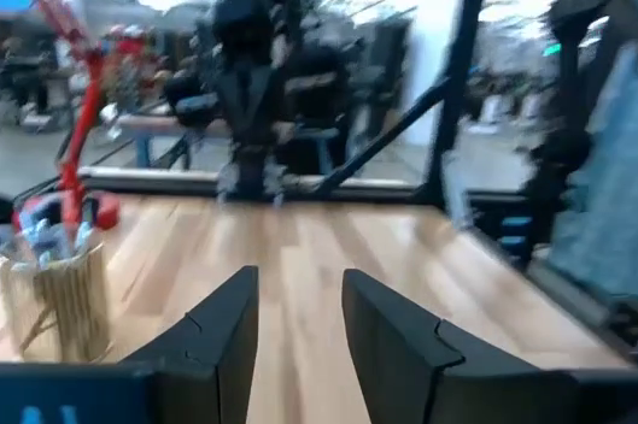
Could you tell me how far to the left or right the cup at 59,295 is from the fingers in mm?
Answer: left: 174 mm
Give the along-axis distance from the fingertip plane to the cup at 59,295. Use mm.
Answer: 161 mm
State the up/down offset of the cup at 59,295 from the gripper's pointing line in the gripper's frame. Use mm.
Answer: down: 100 mm
